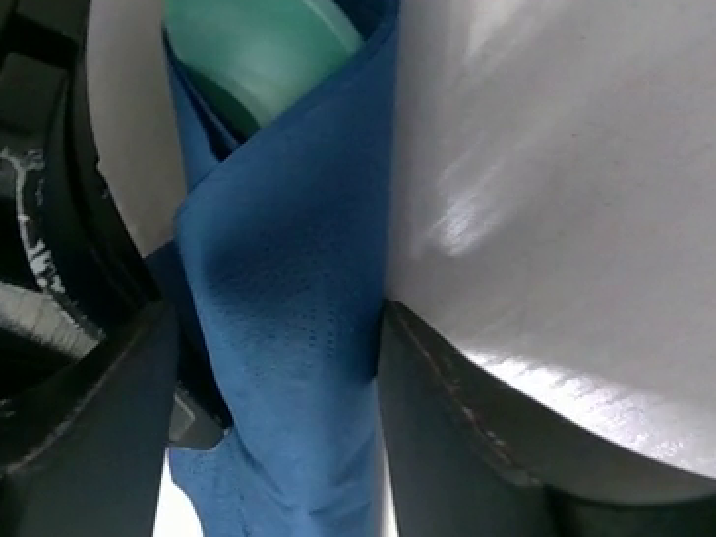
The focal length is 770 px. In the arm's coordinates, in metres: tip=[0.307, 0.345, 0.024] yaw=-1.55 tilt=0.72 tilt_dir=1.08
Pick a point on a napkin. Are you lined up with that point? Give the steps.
Napkin: pixel (290, 321)
Going straight down, the gripper lands at: (274, 322)
Error right in the image ≈ 0.004 m
Error up in the image ≈ 0.003 m
Image right, in the arm's axes = (cos(yaw), sin(yaw)) = (cos(-1.55), sin(-1.55)) = (0.021, -1.000)
Image up, in the arm's axes = (-sin(yaw), cos(yaw)) = (1.000, 0.021)
Move = error right × image right + error up × image up = 0.004 × (0.021, -1.000) + 0.003 × (1.000, 0.021) = (0.003, -0.004) m
New position = tip + move = (0.307, 0.345) + (0.003, -0.004) = (0.310, 0.341) m
Distance to move = √(0.003² + (-0.004)²) = 0.005 m
Lined up (within 0.02 m)? 0.005 < 0.02, so yes
